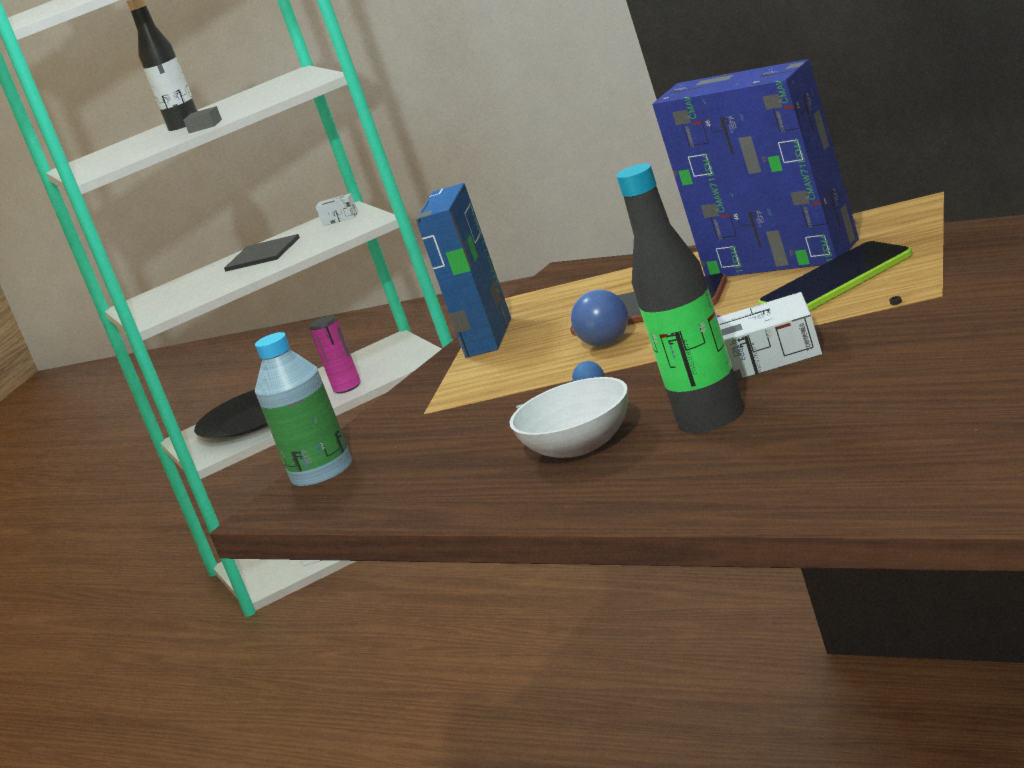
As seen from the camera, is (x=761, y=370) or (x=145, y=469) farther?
(x=145, y=469)

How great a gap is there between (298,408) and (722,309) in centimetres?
43.0

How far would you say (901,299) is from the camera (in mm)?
1828

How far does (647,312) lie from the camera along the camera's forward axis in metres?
1.676

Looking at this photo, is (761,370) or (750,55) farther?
(750,55)

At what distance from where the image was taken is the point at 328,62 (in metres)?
4.762

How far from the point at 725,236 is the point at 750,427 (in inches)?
15.50

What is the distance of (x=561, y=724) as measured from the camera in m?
2.836

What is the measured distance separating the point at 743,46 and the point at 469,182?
2.409 metres

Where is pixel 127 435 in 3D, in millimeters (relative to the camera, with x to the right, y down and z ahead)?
(-908, 122, 4707)

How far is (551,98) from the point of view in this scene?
15.107ft

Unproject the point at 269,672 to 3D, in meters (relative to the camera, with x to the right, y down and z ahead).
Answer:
(-0.401, 0.477, 3.295)

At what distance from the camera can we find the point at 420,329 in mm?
4728

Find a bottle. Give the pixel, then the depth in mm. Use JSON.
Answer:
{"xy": [678, 312], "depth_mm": 1663}

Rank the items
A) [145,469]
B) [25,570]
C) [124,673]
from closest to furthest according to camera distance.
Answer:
[124,673] < [25,570] < [145,469]

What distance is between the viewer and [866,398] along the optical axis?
1659mm

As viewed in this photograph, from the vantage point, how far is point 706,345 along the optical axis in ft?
5.505

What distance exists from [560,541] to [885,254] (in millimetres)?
522
